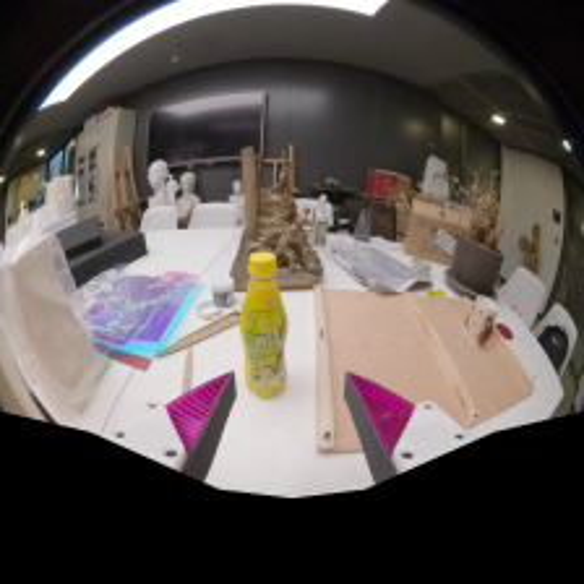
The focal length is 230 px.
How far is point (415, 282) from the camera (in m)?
0.73
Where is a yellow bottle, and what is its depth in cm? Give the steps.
Pixel: (262, 329)
Edge pixels: (241, 324), (285, 324)
Span in the image = 285 - 241 = 44 px
True span ≈ 5.3 cm
Depth = focal length · true span / span in the image = 230 · 5.3 / 44 = 27.7 cm
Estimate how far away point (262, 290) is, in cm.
25.2
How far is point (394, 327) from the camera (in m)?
0.50
